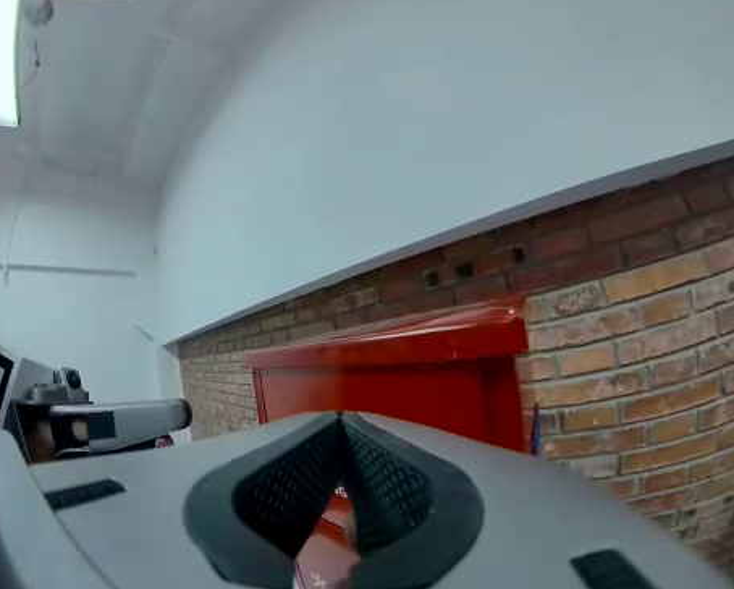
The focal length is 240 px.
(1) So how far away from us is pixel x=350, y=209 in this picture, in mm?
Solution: Somewhere near 547 mm.
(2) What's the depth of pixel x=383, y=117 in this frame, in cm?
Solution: Roughly 49 cm from the viewpoint.
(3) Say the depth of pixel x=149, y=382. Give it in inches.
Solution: Its depth is about 65 in.
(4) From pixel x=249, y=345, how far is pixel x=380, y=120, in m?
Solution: I get 1.03 m.
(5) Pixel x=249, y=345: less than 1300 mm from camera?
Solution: yes
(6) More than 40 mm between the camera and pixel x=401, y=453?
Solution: yes
